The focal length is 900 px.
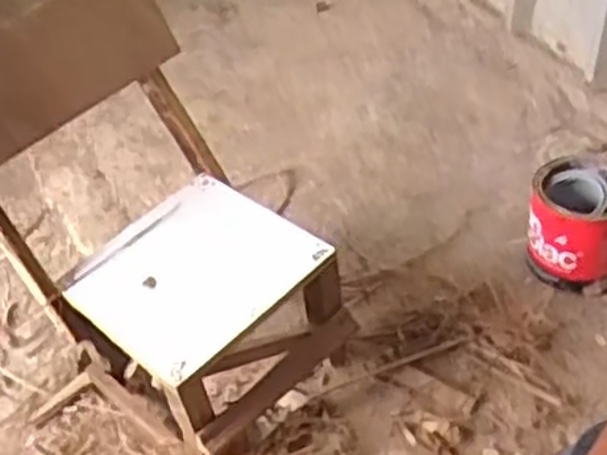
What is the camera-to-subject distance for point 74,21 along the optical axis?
3.759 ft

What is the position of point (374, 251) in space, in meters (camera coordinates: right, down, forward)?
(0.116, 0.040, 1.490)

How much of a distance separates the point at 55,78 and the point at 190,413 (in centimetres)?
46.9

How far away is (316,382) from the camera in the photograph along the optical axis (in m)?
1.270

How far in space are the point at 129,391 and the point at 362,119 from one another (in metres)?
0.705

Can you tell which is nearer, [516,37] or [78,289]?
[78,289]

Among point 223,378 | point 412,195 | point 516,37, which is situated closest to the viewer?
point 223,378

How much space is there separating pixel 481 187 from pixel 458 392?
17.38 inches

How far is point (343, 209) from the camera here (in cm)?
157.7

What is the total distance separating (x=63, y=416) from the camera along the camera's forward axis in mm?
1305

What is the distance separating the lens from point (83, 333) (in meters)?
1.230

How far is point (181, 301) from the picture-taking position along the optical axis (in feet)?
3.888

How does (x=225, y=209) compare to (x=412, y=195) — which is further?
(x=412, y=195)

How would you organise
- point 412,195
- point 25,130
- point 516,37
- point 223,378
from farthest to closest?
point 516,37 → point 412,195 → point 223,378 → point 25,130

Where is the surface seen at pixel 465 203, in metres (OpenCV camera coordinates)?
(0.275, -0.042, 1.556)

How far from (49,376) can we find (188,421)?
1.046 ft

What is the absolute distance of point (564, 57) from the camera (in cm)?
186.2

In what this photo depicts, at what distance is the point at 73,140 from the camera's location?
1741 millimetres

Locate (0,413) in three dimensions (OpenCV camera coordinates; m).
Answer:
(-0.442, 0.272, 1.306)

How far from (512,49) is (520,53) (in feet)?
0.062

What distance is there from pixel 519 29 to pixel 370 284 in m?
0.785

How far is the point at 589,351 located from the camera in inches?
52.87

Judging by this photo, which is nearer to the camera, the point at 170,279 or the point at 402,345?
the point at 170,279
